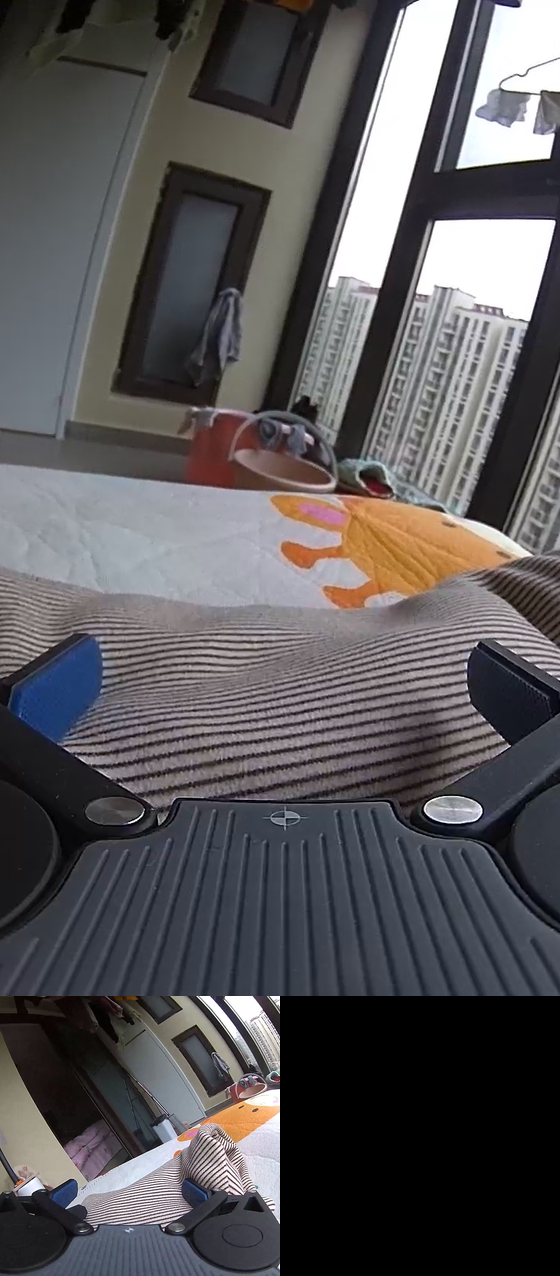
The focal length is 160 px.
The spot at 186,1068 appears at a camera distance of 209 centimeters.
Comparing the white cylinder appliance at 28,1185 and the spot at 58,1103, the smaller distance from the camera belongs to the white cylinder appliance at 28,1185.
The camera sees the spot at 51,1027 at a depth of 146 centimeters.
Relative to the camera, the spot at 177,1106 sits at a depth of 230 centimeters.
